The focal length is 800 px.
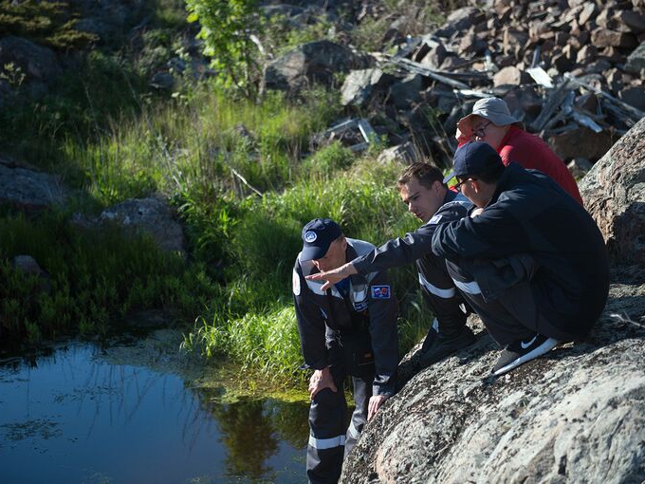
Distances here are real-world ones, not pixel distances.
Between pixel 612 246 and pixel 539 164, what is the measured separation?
77 cm

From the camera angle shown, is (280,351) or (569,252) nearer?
(569,252)

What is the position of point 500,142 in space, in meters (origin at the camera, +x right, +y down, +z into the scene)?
(1.10, -0.61, 5.01)

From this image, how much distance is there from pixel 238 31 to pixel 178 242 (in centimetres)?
492

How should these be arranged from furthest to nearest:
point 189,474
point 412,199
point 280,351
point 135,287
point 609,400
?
point 135,287 > point 280,351 > point 189,474 > point 412,199 > point 609,400

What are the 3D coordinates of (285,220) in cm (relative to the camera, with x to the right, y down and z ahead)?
(-38, -22, 831)

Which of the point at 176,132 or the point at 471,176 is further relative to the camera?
the point at 176,132

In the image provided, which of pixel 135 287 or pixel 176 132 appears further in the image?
pixel 176 132

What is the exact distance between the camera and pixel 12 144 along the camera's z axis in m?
10.7

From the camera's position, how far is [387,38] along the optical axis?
13345mm

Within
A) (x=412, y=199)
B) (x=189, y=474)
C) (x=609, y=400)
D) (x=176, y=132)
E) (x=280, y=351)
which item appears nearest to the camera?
(x=609, y=400)

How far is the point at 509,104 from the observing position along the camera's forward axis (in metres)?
10.1

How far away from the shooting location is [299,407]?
20.7 feet

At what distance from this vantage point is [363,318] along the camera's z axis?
15.4ft

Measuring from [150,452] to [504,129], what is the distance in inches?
130

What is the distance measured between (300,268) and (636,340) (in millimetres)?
1792

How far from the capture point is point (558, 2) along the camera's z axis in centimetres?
1164

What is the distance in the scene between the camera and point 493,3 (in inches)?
508

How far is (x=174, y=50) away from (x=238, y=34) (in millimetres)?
2534

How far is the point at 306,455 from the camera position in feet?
18.0

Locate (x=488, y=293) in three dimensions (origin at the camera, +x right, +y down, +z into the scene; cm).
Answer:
(78, 24, 379)

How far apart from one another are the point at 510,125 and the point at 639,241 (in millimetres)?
1044

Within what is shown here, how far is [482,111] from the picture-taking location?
4.98 meters
